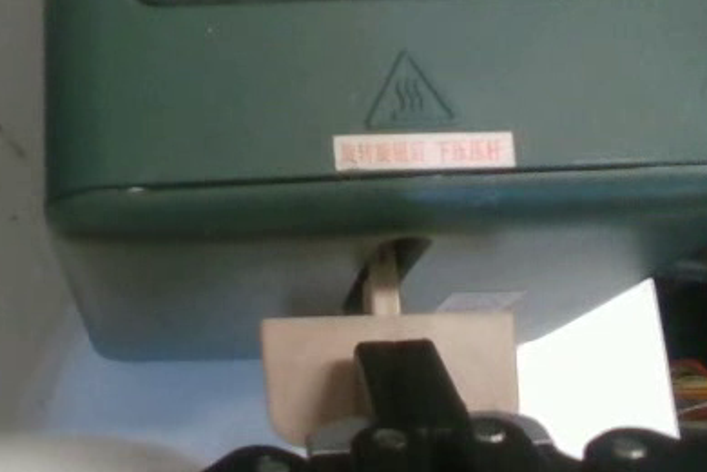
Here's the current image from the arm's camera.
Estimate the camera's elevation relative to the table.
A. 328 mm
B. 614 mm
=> A. 328 mm
